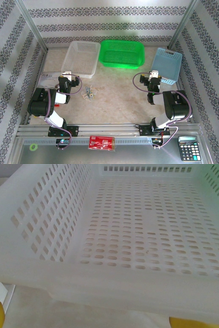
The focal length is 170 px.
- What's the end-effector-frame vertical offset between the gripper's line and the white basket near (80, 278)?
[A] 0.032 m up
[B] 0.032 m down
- [A] 0.032 m up
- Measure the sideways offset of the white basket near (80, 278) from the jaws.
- 0.003 m left
